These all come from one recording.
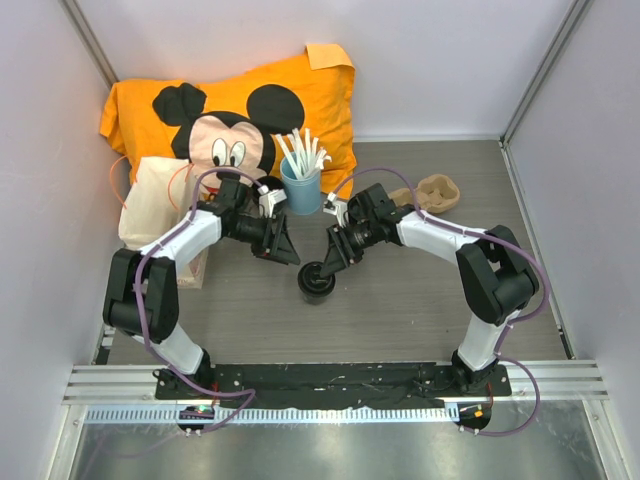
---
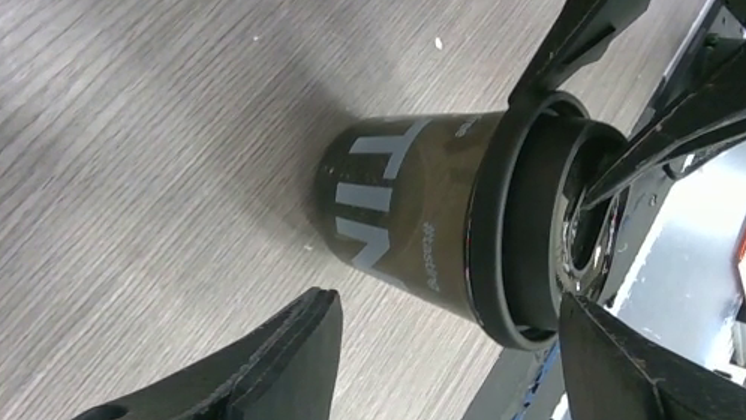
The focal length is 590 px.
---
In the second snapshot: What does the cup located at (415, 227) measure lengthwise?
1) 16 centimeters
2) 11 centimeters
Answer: 2
